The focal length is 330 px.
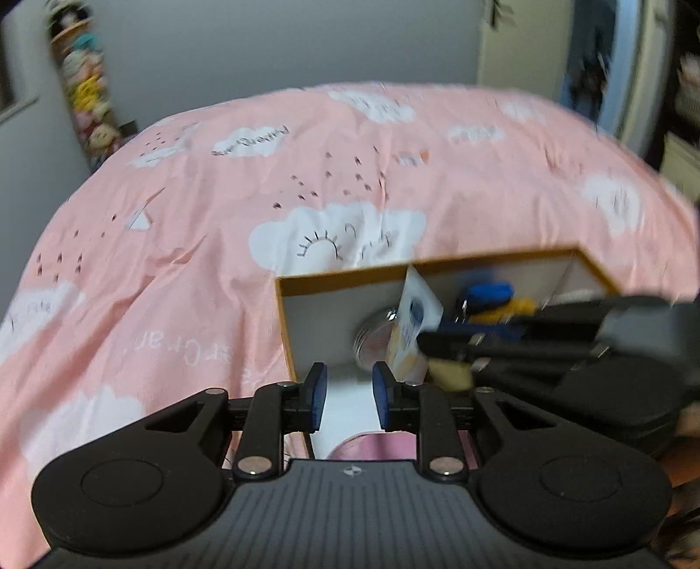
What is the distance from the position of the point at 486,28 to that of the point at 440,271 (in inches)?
85.08

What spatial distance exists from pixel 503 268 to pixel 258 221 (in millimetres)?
287

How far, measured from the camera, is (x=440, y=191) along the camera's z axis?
1.365 feet

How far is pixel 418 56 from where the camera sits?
1.599 meters

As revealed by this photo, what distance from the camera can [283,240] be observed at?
1.233 feet

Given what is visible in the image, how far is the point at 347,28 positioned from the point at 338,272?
1.938m

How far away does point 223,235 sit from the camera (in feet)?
1.222

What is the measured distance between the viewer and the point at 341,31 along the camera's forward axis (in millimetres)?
1438

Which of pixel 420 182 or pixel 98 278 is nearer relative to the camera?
pixel 98 278

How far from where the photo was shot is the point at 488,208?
384 mm

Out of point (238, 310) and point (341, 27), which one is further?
point (341, 27)

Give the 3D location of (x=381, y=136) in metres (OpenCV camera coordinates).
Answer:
(0.060, -0.320, 0.617)

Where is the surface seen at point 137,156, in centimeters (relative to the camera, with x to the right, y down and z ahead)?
(-58.0, -36.5, 68.3)

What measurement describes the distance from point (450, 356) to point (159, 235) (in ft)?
1.365

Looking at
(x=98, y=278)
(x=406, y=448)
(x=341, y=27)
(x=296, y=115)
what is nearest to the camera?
(x=406, y=448)

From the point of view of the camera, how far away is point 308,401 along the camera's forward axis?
0.329 ft

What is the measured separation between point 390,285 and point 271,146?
49.3 centimetres

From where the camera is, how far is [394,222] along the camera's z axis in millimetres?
419

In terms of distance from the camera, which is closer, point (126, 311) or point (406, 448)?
point (406, 448)

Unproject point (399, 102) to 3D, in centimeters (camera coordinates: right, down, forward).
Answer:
(13.8, -55.8, 83.5)

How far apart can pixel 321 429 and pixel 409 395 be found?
0.170 m

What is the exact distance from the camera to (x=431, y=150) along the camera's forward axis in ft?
1.956

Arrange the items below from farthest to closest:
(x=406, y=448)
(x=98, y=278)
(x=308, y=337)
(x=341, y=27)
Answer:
(x=341, y=27)
(x=98, y=278)
(x=308, y=337)
(x=406, y=448)
